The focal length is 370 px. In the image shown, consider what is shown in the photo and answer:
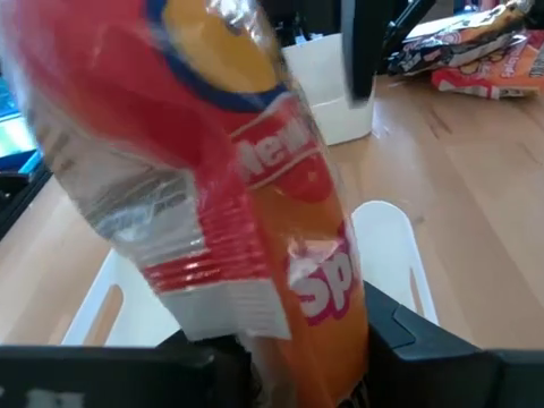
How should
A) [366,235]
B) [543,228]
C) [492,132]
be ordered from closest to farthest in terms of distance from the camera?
[366,235], [543,228], [492,132]

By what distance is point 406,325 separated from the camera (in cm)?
6.6

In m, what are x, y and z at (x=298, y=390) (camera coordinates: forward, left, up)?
(0.061, -0.004, -0.031)

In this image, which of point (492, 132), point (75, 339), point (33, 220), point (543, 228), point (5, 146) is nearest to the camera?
point (75, 339)

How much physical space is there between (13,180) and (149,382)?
22.49 inches

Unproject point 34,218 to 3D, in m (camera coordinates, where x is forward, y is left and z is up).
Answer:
(0.457, 0.306, -0.018)

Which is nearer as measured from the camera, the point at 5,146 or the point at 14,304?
the point at 14,304

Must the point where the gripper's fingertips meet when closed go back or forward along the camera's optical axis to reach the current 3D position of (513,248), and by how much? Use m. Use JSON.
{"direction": "forward", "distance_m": 0.169}

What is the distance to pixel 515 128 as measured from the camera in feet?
1.274

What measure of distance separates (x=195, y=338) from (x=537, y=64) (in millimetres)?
482

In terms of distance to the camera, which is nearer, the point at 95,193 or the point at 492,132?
the point at 95,193

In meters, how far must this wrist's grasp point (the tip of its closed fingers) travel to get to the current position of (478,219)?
0.257

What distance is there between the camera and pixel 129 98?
0.170 feet

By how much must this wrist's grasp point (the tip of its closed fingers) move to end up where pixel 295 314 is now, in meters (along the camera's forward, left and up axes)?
(-0.052, 0.002, 0.003)

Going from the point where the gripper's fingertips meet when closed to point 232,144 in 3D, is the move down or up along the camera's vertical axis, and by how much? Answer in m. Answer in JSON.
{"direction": "up", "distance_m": 0.029}

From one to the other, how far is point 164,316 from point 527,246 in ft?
0.922

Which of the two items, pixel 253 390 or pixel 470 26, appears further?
pixel 470 26

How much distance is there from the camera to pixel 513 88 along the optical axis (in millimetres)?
412

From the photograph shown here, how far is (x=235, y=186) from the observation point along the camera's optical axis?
0.055 metres

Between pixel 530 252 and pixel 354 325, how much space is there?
0.273 m

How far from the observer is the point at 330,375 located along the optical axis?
6.2 centimetres

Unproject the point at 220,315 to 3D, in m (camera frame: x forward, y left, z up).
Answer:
(0.061, 0.009, -0.019)

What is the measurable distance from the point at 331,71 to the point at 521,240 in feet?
1.037

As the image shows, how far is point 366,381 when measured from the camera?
0.220ft

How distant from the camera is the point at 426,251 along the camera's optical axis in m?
0.294

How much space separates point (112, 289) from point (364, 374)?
0.221 meters

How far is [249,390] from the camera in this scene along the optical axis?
60 mm
